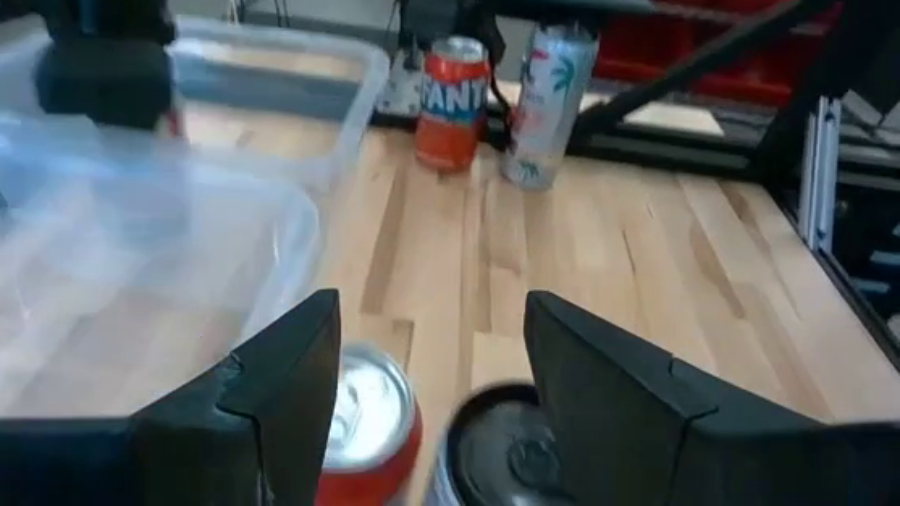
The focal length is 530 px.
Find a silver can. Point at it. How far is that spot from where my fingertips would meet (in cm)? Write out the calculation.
Where the fingertips would meet: pixel (435, 311), depth ≈ 11.0 cm
Silver can: pixel (561, 55), depth ≈ 45.8 cm
Forward = object depth − fingertip depth = 45.8 − 11.0 = 34.8 cm
Right of the fingertips ≈ 14.3 cm
Down from the fingertips ≈ -16.3 cm
Straight-line distance = √(forward² + right² + down²) = √(34.8² + 14.3² + (-16.3)²) = 41.0 cm
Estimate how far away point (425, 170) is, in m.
0.551
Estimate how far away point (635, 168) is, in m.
0.587
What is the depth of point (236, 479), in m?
0.051
